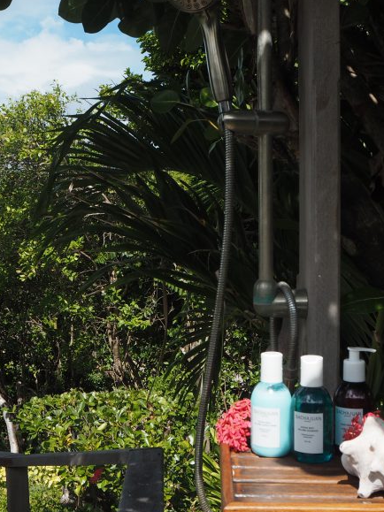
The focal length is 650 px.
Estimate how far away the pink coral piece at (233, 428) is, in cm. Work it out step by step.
Opposite edges: (236, 401), (236, 452)
Physical size ≈ 8.1 cm
Apparent size = 452 - 401 = 51 px
Depth = focal length × physical size / apparent size = 650 × 8.1 / 51 = 103.2 cm
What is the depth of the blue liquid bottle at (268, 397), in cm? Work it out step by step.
Opposite edges: (271, 350), (271, 457)
Physical size ≈ 15.8 cm
Apparent size = 457 - 350 = 107 px
Depth = focal length × physical size / apparent size = 650 × 15.8 / 107 = 96.0 cm
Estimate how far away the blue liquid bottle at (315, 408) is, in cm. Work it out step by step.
Opposite edges: (311, 354), (313, 463)
Physical size ≈ 15.6 cm
Apparent size = √((313 - 311)² + (463 - 354)²) = 109 px
Depth = focal length × physical size / apparent size = 650 × 15.6 / 109 = 93.0 cm
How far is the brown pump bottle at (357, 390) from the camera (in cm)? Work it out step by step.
Opposite edges: (355, 347), (352, 438)
Physical size ≈ 13.4 cm
Apparent size = √((355 - 352)² + (438 - 347)²) = 91 px
Depth = focal length × physical size / apparent size = 650 × 13.4 / 91 = 95.7 cm
